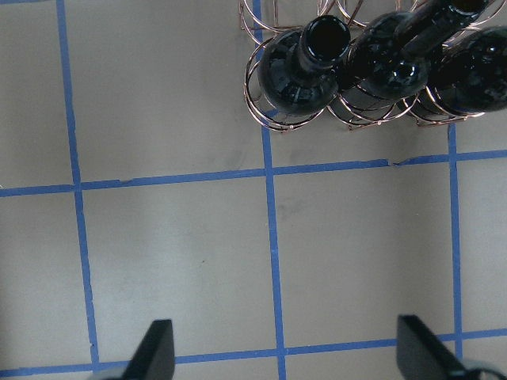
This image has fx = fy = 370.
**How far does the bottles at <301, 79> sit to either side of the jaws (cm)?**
2.2 to the right

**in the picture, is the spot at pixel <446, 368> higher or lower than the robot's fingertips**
lower

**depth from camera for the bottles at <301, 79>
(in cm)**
27.5

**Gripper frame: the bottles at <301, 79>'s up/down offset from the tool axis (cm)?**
13.1 up

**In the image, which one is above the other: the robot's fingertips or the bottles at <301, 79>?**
the bottles at <301, 79>

